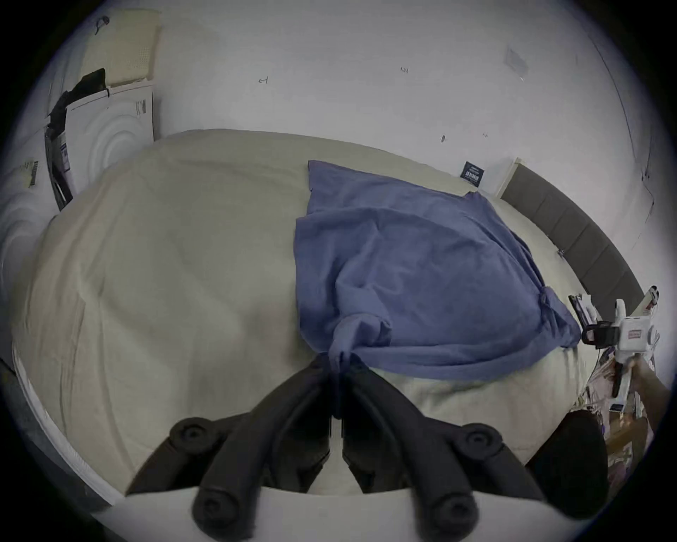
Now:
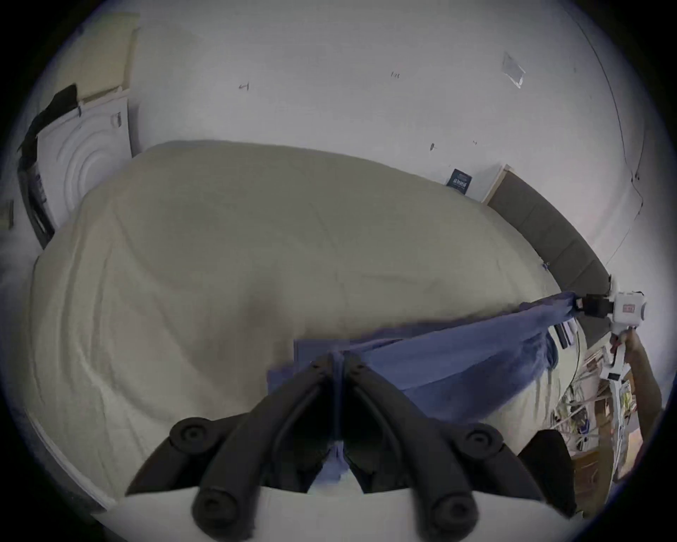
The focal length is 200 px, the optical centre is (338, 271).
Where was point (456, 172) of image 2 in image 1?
[468, 164]
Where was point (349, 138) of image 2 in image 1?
[363, 129]
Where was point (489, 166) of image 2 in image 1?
[500, 159]
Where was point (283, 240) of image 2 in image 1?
[299, 187]
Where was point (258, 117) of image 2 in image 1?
[276, 109]
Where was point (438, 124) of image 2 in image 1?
[448, 117]
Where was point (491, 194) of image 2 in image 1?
[504, 187]
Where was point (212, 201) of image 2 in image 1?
[233, 163]
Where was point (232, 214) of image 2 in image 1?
[251, 171]
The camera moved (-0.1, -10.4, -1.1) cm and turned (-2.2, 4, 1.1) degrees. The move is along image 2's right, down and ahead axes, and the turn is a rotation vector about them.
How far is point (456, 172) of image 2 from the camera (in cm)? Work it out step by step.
Same point in image 1: (468, 164)
Lens distortion: too large to triangulate
Estimated depth ≈ 100.1 cm
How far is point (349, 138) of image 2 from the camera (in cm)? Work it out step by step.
Same point in image 1: (363, 129)
Lens distortion: too large to triangulate
Estimated depth ≈ 82.3 cm
